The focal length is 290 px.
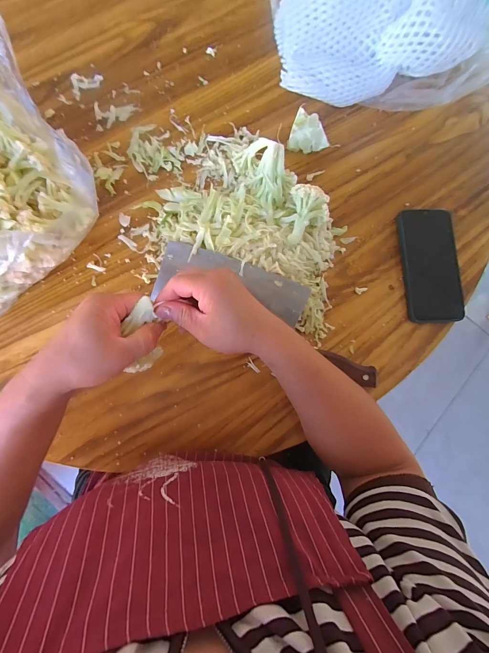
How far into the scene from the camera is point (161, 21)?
0.446 meters

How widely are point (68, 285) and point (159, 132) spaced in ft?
0.833

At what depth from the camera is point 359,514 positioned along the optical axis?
0.268m

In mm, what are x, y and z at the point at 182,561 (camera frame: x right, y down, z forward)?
(-43, 162, 200)

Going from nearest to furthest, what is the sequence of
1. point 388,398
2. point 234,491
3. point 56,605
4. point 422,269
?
point 56,605, point 234,491, point 422,269, point 388,398

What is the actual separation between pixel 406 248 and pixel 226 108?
333 millimetres

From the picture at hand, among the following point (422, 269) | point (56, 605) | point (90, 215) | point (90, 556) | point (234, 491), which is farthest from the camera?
point (422, 269)

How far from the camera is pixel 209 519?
23.2 centimetres

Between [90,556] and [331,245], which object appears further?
[331,245]

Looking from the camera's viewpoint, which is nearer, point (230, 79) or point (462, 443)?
point (230, 79)

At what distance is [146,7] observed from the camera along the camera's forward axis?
0.449 m

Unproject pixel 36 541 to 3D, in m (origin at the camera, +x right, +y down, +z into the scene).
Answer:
(-0.150, 0.155, 0.209)

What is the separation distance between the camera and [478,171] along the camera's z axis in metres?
0.426

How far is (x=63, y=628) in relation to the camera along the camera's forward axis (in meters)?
0.159

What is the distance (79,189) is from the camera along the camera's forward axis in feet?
1.024

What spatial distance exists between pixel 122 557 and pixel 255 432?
200 millimetres

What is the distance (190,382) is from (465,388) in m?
0.942

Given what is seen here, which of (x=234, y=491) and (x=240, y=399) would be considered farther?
(x=240, y=399)

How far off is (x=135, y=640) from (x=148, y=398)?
234 millimetres

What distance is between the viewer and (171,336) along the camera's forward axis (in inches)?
14.96

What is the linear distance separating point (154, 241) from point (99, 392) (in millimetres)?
210

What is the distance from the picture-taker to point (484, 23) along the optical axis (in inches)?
15.47

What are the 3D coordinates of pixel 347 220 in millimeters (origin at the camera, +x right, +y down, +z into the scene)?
(146, -151, 412)
